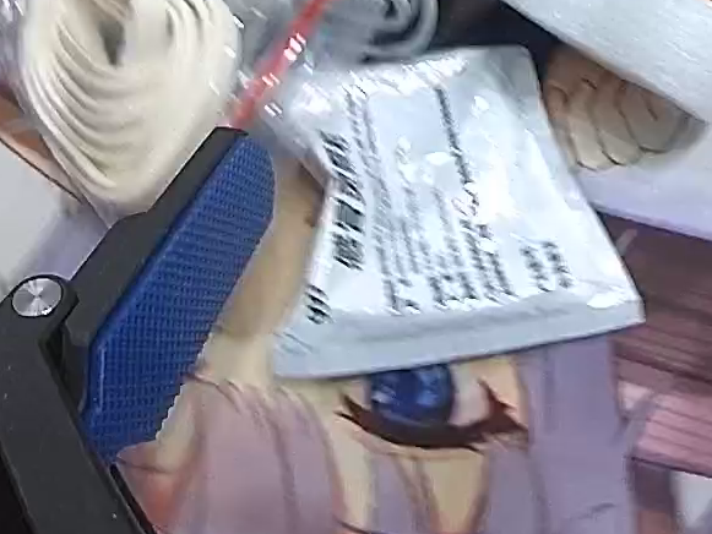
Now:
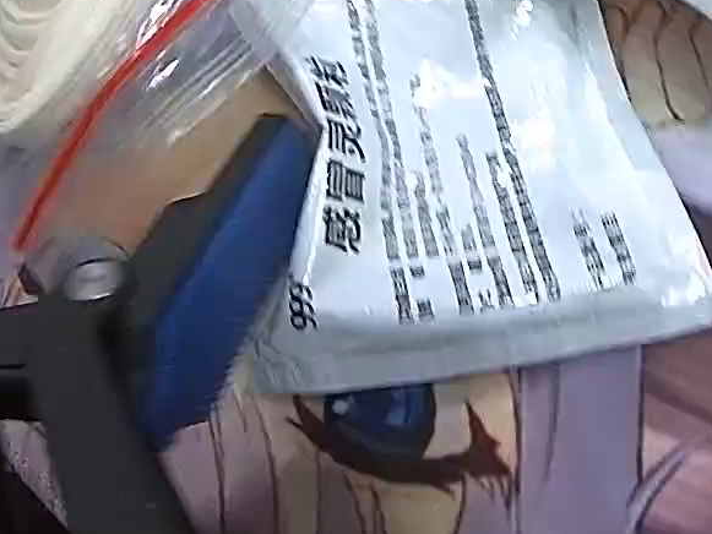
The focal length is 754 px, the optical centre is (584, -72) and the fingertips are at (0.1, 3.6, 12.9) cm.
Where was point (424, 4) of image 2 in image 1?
[405, 95]
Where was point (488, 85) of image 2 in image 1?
[455, 152]
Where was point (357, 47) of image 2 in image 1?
[355, 127]
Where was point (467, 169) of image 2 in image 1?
[440, 212]
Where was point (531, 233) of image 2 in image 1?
[489, 255]
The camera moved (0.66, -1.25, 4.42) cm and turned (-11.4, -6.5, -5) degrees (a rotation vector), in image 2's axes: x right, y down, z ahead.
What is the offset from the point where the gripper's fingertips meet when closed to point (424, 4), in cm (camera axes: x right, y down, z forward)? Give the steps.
Same point in image 1: (405, 95)
Lens distortion: small
With the camera's turn undone = (405, 95) rotated by (11.4, 6.5, 5) degrees = (490, -71)
Parallax in y = -71 - 4 = -75 px
Pixels from centre = -71 - (-72) = 1 px
Depth = (focal length * move down - pixels from centre * move ahead) / parallax = (754 * (-1.25) - 1 * 4.42) / (-75) = (-942.5 - 4.42) / (-75) = -946.92 / (-75) = 12.6 cm
Right of the camera = (x - centre x) * depth / focal length = (424 - 584) * 12.6 / 754 = -2.7 cm
Down from the camera = (y - centre y) * depth / focal length = (4 - (-72)) * 12.6 / 754 = 1.3 cm
Offset = (right, down, depth) - fingertips = (-2.7, 1.3, 12.6) - (0.1, 3.6, 12.9) = (-2.8, -2.3, -0.3) cm
If I closed now, would that point be between the fingertips? no
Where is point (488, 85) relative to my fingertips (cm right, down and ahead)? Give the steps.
Same point in image 1: (455, 152)
Lens distortion: small
With the camera's turn undone = (455, 152) rotated by (11.4, 6.5, 5) degrees = (533, -14)
Parallax in y = -14 - 85 = -99 px
Pixels from centre = -14 - (-72) = 58 px
Depth = (focal length * move down - pixels from centre * move ahead) / parallax = (754 * (-1.25) - 58 * 4.42) / (-99) = (-942.5 - 256.36) / (-99) = -1198.86 / (-99) = 12.1 cm
Right of the camera = (x - centre x) * depth / focal length = (488 - 584) * 12.1 / 754 = -1.5 cm
Down from the camera = (y - centre y) * depth / focal length = (85 - (-72)) * 12.1 / 754 = 2.5 cm
Offset = (right, down, depth) - fingertips = (-1.5, 2.5, 12.1) - (0.1, 3.6, 12.9) = (-1.6, -1.1, -0.8) cm
If I closed now, would that point be between the fingertips? maybe
